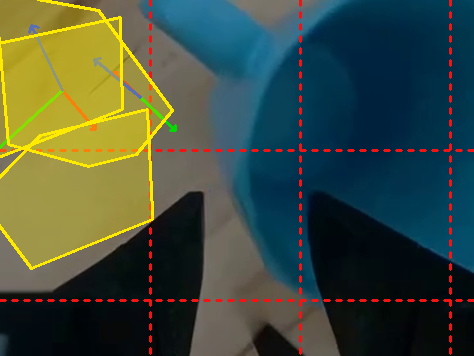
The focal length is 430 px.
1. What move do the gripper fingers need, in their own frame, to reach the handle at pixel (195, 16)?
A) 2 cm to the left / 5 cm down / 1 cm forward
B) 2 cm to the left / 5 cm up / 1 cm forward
B) 2 cm to the left / 5 cm up / 1 cm forward
